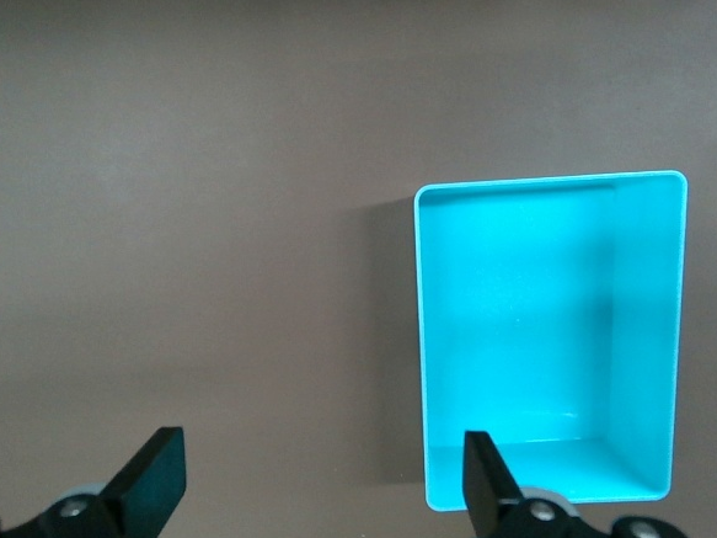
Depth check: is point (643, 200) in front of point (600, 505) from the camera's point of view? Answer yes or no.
Yes

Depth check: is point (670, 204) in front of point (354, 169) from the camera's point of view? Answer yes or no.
Yes

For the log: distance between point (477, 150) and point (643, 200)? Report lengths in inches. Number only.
7

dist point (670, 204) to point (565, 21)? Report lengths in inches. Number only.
9

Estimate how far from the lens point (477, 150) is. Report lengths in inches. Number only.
20

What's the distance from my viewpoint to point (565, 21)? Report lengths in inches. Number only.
19

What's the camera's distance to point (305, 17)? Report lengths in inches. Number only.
19

